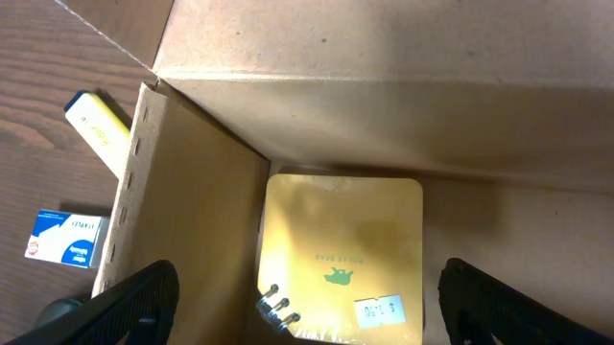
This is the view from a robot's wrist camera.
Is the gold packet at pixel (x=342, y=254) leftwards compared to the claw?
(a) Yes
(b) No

(b) No

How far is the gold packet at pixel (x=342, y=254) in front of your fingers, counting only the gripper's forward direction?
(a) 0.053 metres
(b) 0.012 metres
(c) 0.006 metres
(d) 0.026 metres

(a) 0.053 metres

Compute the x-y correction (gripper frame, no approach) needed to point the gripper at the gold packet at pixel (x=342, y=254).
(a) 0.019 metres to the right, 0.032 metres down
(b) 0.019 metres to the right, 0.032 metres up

(a) 0.019 metres to the right, 0.032 metres down

